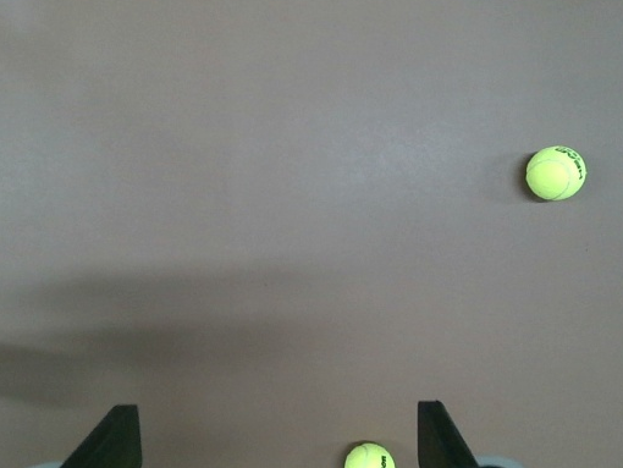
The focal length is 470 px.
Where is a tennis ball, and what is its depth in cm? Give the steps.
Location: (556, 174)
Edges: (536, 153), (575, 192)
Apparent size = √((575 - 536)² + (192 - 153)²) = 55 px
Real size ≈ 6.6 cm
Depth = focal length × real size / apparent size = 470 × 6.6 / 55 = 56.4 cm
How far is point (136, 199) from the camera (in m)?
0.638
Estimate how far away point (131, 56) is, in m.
0.622
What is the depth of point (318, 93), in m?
0.618
